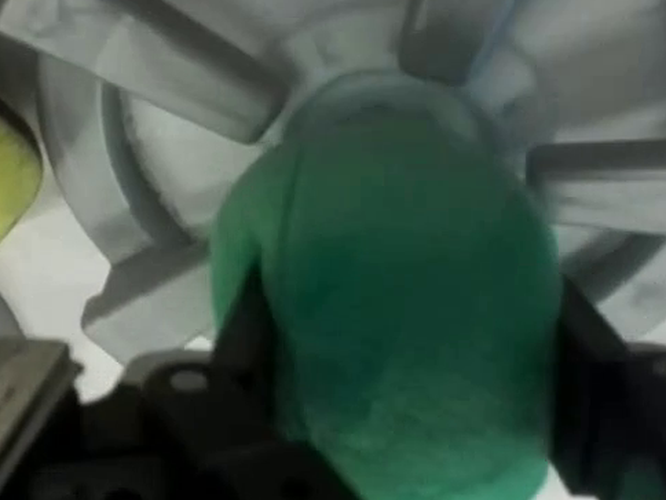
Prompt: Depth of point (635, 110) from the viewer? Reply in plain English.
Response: 18.1 cm from the camera.

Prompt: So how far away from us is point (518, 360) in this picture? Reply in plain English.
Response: Depth: 14.3 cm.

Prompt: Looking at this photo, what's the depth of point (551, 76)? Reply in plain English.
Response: 17.9 cm from the camera.

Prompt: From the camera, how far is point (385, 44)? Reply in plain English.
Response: Point (385, 44) sits about 17.8 cm away.

